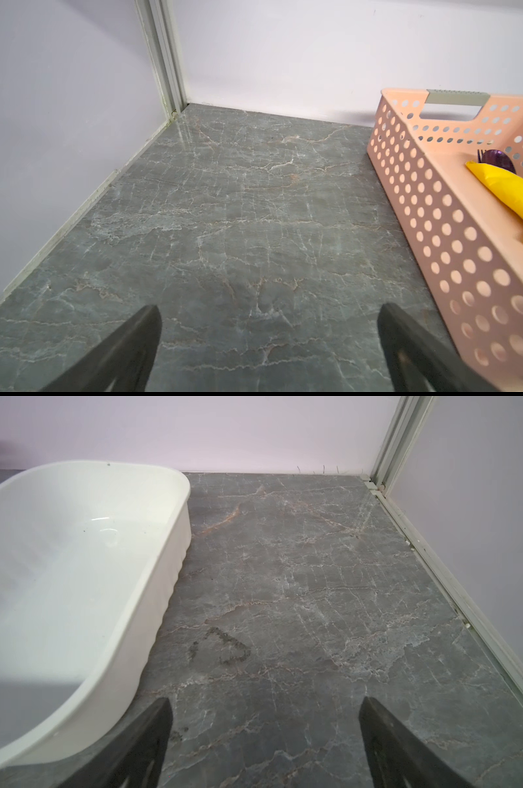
Prompt: distance from camera to the surface at (364, 39) (inches)? A rough figure will do.
Response: Roughly 13 inches.

Prompt: Now find how far the surface at (432, 241) is from the utensils @ (499, 160). In inches, please. A rough figure will do.
Response: Roughly 8 inches.

Prompt: Give me the depth of the utensils @ (499, 160). In inches, please. A rough figure will do.
Response: Roughly 11 inches.

Prompt: Camera-to-surface at (209, 83) range (inches)? A rough figure will do.
Response: Roughly 17 inches.

Prompt: Depth estimate for the surface at (162, 180), please. In inches, please. A rough figure will do.
Response: Roughly 11 inches.

Prompt: What's the straight distance from the surface at (496, 111) over to the surface at (209, 83) (inches)? A rough figure will do.
Response: Roughly 18 inches.

